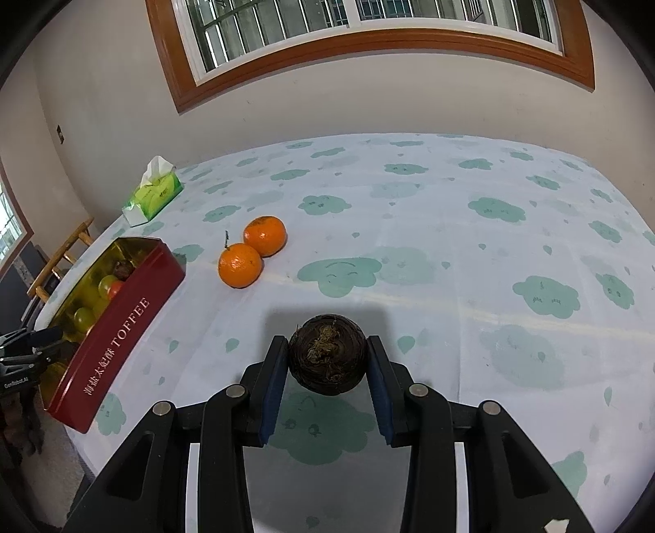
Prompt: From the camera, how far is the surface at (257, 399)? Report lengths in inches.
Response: 2.9 in

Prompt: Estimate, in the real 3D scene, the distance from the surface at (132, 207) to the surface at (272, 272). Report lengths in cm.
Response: 43.3 cm

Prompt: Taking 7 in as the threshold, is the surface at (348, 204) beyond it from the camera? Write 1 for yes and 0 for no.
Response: 1

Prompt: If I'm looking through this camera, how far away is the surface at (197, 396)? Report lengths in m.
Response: 0.150 m

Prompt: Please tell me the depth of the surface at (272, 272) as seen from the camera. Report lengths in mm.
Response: 226 mm

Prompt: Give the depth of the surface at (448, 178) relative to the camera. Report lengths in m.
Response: 0.292 m

